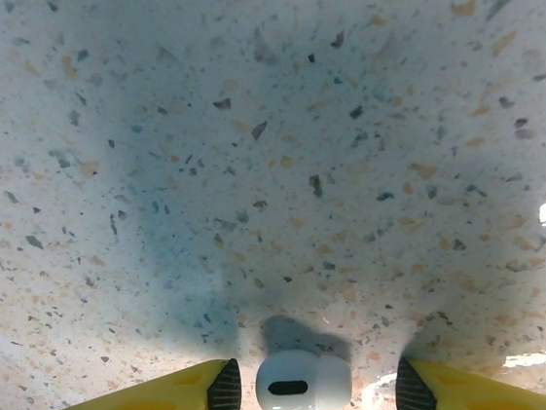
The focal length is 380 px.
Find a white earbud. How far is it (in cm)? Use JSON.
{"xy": [303, 385], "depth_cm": 8.3}
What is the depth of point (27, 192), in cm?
8.5
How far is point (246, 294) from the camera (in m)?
0.088
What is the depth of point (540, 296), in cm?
7.4
